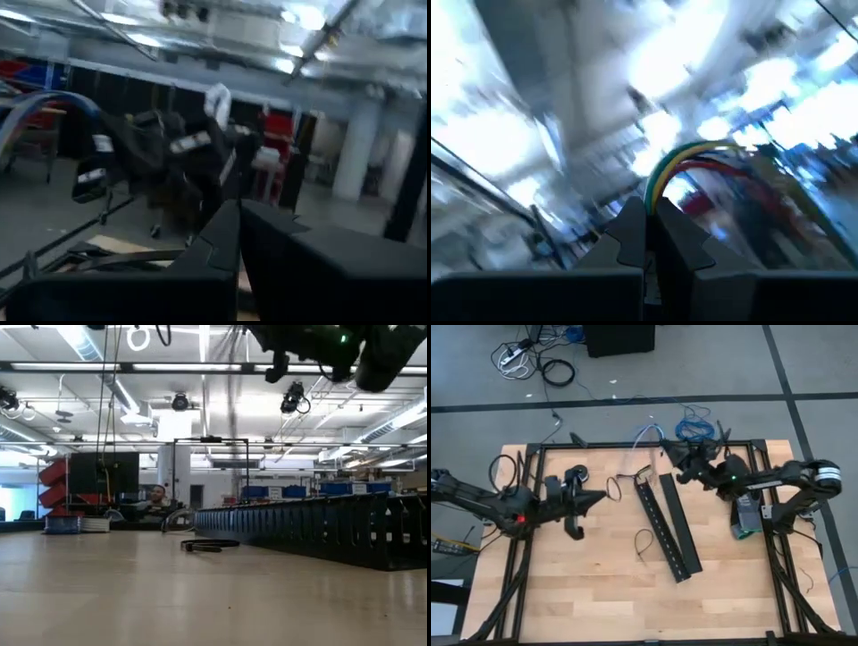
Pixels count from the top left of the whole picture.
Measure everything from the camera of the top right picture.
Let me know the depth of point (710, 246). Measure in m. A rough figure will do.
0.07 m
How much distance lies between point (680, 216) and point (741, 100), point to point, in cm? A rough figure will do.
387 cm
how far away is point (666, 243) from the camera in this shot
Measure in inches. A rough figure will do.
3 in
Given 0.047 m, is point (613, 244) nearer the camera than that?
Nope
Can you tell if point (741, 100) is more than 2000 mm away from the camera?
Yep
